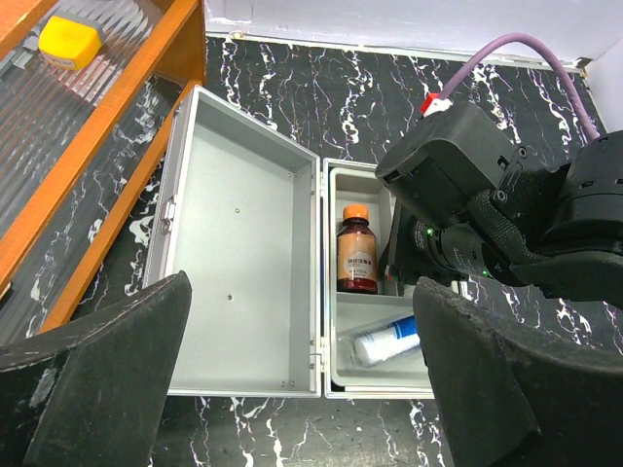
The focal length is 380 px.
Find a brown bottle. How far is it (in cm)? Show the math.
Pixel: (355, 237)
Edge pixels: (338, 249), (375, 249)
Span in pixels = 375 − 338 = 37 px
Physical span ≈ 3.9 cm
Distance = focal length × physical span / span in pixels = 380 × 3.9 / 37 = 40.1 cm
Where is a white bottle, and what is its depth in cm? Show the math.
Pixel: (399, 338)
Edge pixels: (382, 329), (393, 356)
Span in pixels = √((393 − 382)² + (356 − 329)²) = 29 px
Physical span ≈ 2.8 cm
Distance = focal length × physical span / span in pixels = 380 × 2.8 / 29 = 36.7 cm
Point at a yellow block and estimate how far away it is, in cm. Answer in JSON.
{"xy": [70, 39], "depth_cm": 35.6}
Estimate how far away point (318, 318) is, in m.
0.360
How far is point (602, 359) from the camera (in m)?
0.071
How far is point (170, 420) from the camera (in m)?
0.408
